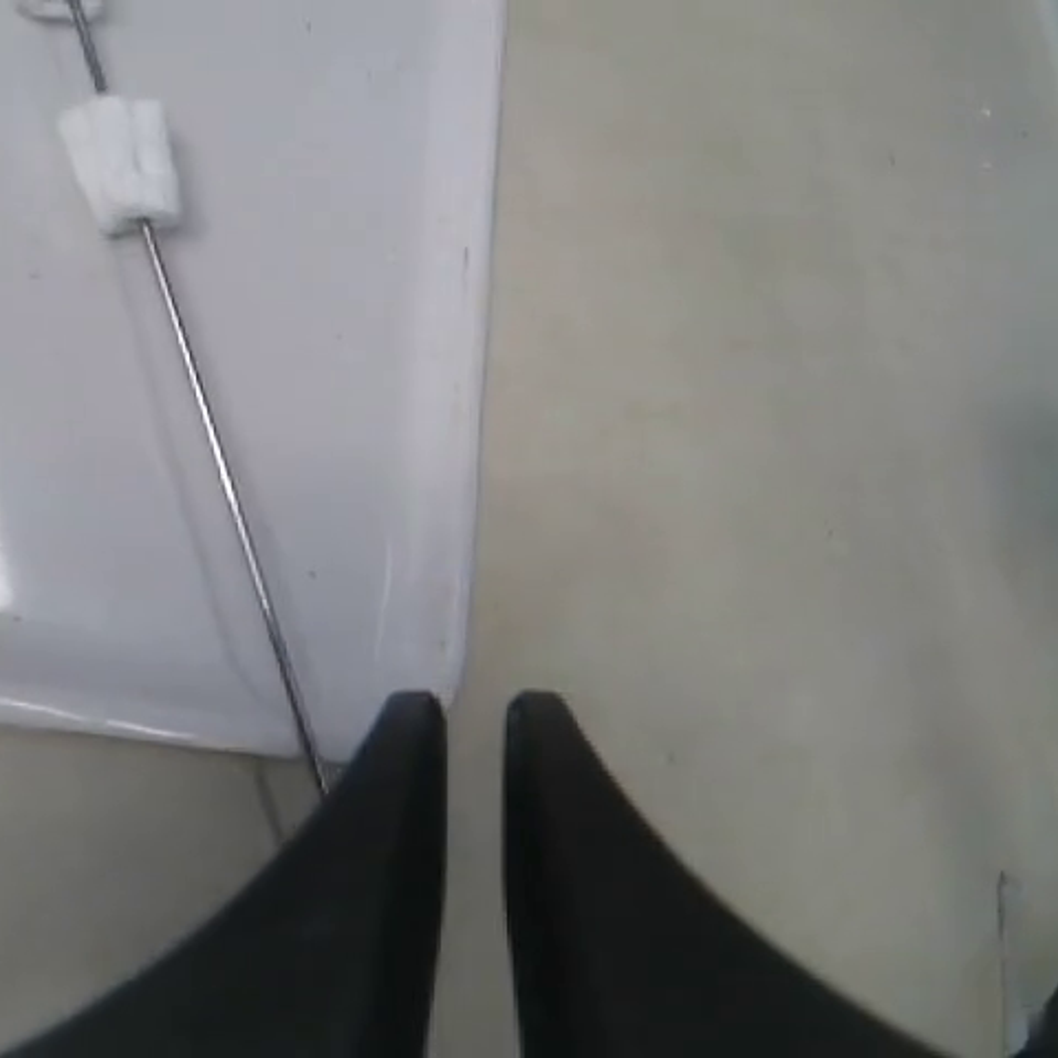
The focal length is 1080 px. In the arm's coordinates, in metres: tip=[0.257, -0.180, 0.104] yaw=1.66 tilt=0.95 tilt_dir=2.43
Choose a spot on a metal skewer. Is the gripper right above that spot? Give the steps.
Metal skewer: pixel (292, 688)
Spot straight below the gripper: (36, 763)
Error right in the picture ≈ 0.051 m
Error up in the picture ≈ 0.014 m
Picture right, in the arm's axes = (cos(yaw), sin(yaw)) = (cos(1.66), sin(1.66)) = (-0.089, 0.996)
Picture up, in the arm's axes = (-sin(yaw), cos(yaw)) = (-0.996, -0.089)
Move = error right · picture right + error up · picture up = 0.051 · (-0.089, 0.996) + 0.014 · (-0.996, -0.089) = (-0.018, 0.050) m
New position = tip + move = (0.257, -0.180) + (-0.018, 0.050) = (0.239, -0.130) m
Length of the move = √((-0.018)² + 0.050²) = 0.053 m
Lined up (within 0.02 m)? 0.053 ≥ 0.02, so no
